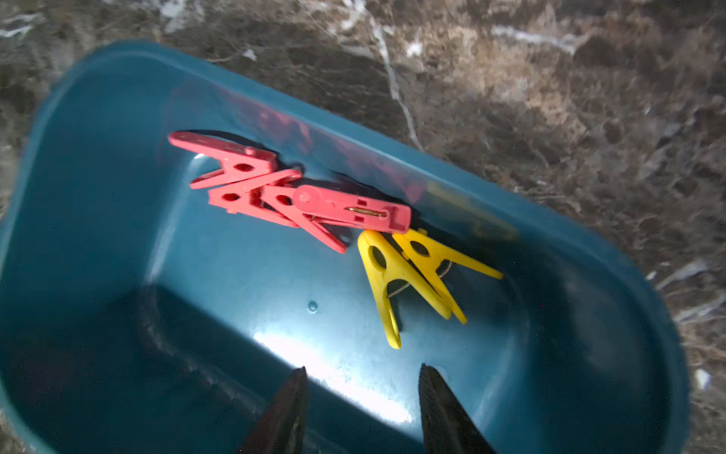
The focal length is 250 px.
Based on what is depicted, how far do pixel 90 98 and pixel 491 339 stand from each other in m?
0.213

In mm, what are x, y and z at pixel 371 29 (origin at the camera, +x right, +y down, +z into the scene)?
(7, -109, 147)

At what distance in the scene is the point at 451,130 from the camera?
0.140m

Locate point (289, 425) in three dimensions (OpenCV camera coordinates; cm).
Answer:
(-2.1, 5.3, 7.5)

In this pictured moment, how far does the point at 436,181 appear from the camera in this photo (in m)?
0.080

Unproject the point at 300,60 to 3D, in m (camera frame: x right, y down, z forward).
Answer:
(-0.036, -0.097, 0.155)

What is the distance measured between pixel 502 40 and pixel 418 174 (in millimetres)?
109

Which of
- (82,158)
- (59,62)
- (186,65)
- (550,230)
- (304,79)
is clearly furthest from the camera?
(59,62)

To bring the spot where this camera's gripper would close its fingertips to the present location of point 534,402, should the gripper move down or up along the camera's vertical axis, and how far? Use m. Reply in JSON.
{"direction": "down", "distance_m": 0.020}

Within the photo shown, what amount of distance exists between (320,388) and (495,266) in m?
0.117

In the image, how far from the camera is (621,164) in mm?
126

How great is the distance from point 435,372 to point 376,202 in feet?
0.234

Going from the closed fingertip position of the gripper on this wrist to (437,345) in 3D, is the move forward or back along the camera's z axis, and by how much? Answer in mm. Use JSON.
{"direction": "forward", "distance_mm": 44}

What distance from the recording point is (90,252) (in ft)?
0.450

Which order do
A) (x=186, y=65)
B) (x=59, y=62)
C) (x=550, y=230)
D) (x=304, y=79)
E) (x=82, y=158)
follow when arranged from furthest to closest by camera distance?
(x=59, y=62), (x=304, y=79), (x=82, y=158), (x=186, y=65), (x=550, y=230)

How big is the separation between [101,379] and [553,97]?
0.894ft

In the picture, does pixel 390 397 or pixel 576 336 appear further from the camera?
pixel 390 397

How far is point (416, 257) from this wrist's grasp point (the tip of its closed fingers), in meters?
0.059

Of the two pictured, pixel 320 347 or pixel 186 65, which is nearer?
pixel 186 65

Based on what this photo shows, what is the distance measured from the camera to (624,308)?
7.6 cm

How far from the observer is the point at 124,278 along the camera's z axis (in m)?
0.158

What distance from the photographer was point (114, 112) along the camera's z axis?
0.384 feet

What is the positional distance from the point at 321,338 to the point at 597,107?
0.185 metres

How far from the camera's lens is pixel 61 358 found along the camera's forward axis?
0.130 m

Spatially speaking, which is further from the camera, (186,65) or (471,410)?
(471,410)

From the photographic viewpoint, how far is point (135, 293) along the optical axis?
6.47 inches

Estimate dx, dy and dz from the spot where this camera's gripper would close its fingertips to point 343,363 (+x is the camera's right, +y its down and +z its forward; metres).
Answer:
(-0.009, 0.020, 0.053)
